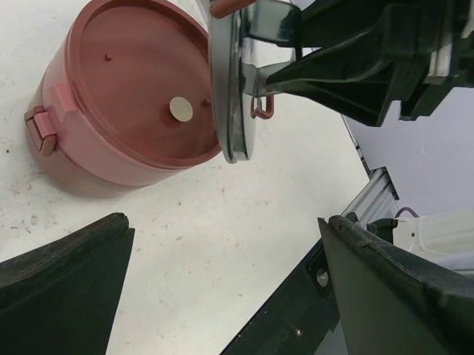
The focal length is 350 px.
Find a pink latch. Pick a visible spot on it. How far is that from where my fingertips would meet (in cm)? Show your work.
Where the fingertips would meet: pixel (227, 221), depth: about 14.9 cm
Pink latch: pixel (37, 119), depth: about 26.4 cm
Ahead = object depth - fingertip depth = 26.4 - 14.9 = 11.5 cm
Right of the fingertips: about -15.0 cm
Down from the fingertips: about -6.5 cm
Straight-line distance = sqrt(ahead^2 + right^2 + down^2) = sqrt(11.5^2 + (-15.0)^2 + (-6.5)^2) = 20.0 cm
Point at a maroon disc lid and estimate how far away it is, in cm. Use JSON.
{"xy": [138, 73], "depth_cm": 26.5}
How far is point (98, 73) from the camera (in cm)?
24.3
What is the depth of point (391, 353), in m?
0.083
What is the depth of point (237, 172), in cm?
53.5
